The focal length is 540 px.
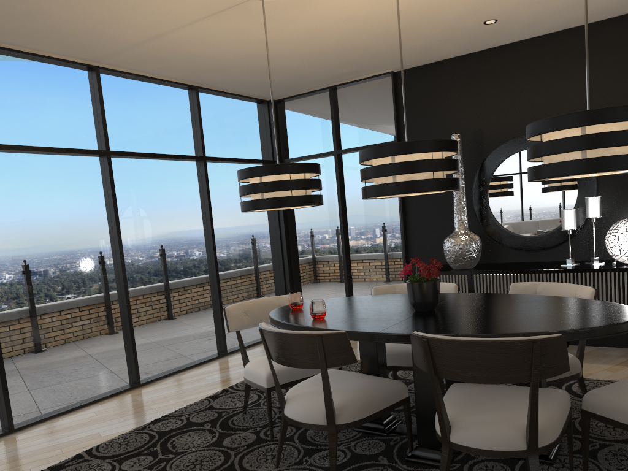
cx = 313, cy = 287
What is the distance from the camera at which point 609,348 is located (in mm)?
4690

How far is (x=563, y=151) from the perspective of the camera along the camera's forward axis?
7.60 feet

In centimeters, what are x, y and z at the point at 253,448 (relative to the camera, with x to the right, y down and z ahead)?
(-36, 96, 322)

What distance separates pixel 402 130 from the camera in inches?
217

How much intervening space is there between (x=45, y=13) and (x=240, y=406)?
2.87m

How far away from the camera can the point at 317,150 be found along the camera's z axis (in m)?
6.09

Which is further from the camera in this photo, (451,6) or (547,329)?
(451,6)

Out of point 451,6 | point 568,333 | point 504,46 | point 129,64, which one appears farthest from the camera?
point 504,46

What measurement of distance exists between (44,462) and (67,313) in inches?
52.1

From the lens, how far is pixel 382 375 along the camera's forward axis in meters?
3.28

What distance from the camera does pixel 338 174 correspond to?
593 centimetres

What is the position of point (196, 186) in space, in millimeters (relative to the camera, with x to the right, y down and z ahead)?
(-1171, -1003, 5397)

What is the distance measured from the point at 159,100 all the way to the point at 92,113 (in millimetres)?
736

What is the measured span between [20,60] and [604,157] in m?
3.96

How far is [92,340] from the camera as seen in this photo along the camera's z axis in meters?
4.47

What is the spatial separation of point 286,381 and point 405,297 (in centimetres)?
95

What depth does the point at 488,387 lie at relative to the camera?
2627mm

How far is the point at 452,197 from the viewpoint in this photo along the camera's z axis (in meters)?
5.33

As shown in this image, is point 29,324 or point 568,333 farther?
point 29,324

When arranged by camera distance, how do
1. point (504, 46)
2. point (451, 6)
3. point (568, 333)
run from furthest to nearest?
point (504, 46)
point (451, 6)
point (568, 333)

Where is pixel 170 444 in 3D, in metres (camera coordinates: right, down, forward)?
(-0.90, 0.98, 3.38)

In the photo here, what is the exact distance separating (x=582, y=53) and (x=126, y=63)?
12.4ft

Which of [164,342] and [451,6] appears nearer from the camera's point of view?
[451,6]
